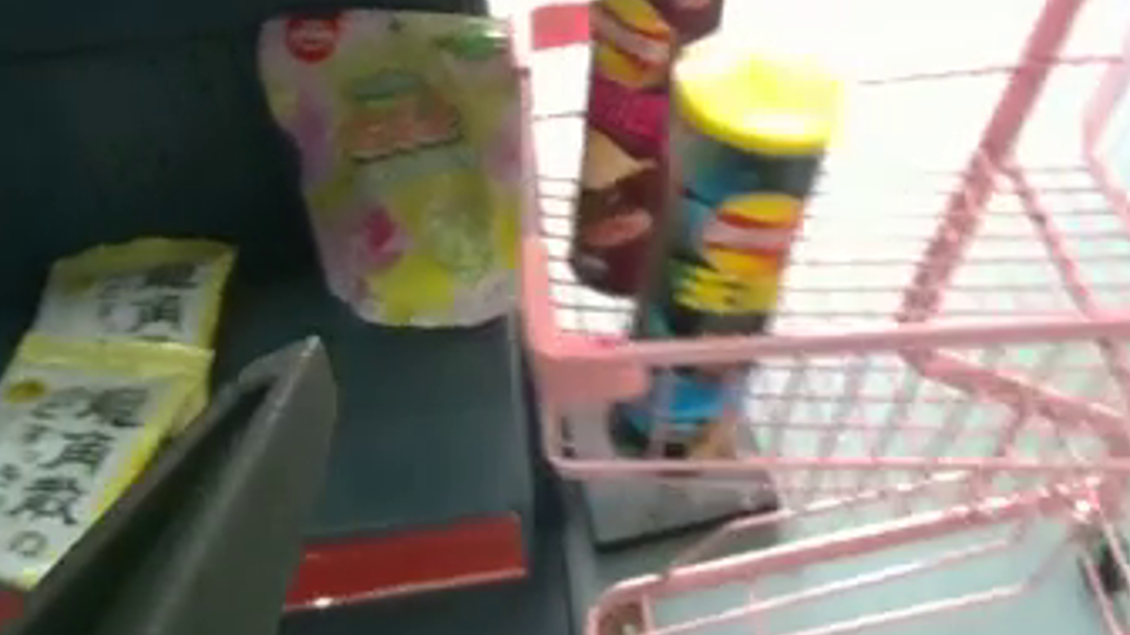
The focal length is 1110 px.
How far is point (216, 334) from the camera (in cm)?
77.8
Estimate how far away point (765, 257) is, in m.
0.447
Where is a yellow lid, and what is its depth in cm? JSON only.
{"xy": [755, 99], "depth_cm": 41.1}
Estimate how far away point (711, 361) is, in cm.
46.0
